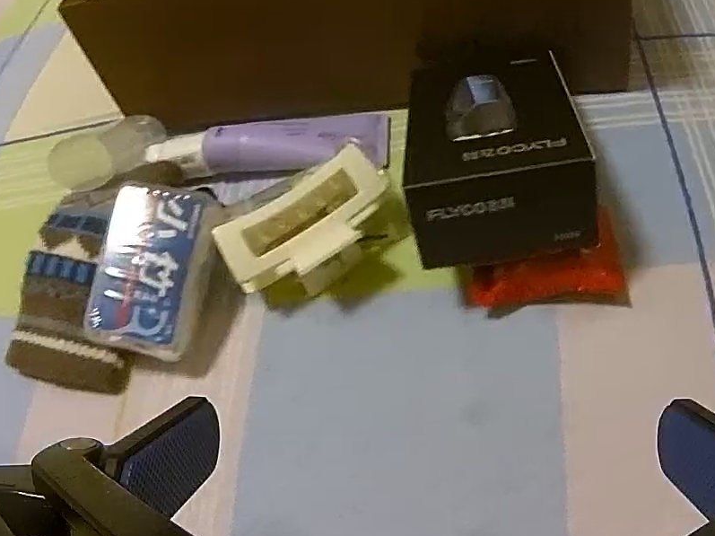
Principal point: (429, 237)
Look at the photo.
Could you estimate the x, y, z coordinates of the purple tube relative to the camera? I'd like them in inches, and the axes are x right, y down, z forward.
=> -3.9, -2.3, 15.2
Using the camera axes x right, y down, z forward, what are the x, y, z coordinates of the blue label in inches?
=> -5.8, 0.7, 12.2
What would the coordinates of the red packet be in the camera's reference frame (x right, y down, z forward), in inches?
=> 2.0, 0.7, 11.9
